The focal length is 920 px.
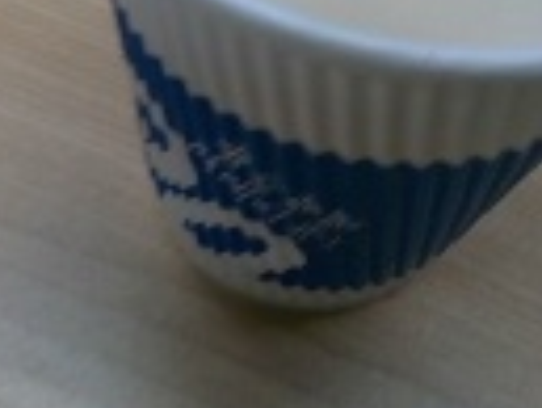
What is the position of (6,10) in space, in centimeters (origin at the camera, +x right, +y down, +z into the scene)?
(-5.7, -4.2, 19.0)

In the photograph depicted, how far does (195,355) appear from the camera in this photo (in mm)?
161

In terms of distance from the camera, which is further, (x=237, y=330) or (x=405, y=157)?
(x=237, y=330)

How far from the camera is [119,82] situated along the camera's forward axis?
0.607 ft

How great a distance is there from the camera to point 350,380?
0.16 metres

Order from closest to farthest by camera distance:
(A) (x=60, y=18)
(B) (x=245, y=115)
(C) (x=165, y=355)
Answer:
(B) (x=245, y=115) < (C) (x=165, y=355) < (A) (x=60, y=18)

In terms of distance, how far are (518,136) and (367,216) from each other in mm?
22

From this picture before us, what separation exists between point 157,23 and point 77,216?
0.258ft

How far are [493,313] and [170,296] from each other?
0.06 m

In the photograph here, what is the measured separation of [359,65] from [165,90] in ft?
0.10

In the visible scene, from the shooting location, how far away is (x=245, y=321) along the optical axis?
16.5cm

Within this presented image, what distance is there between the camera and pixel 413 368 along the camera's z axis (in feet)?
0.54

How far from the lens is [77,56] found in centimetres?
18.7

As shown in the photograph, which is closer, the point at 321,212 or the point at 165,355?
the point at 321,212

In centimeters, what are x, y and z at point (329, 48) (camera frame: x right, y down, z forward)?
(0.5, -1.5, 8.6)

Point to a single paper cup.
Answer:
[413, 6]

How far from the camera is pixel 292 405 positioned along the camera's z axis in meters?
0.16

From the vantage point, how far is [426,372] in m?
0.17
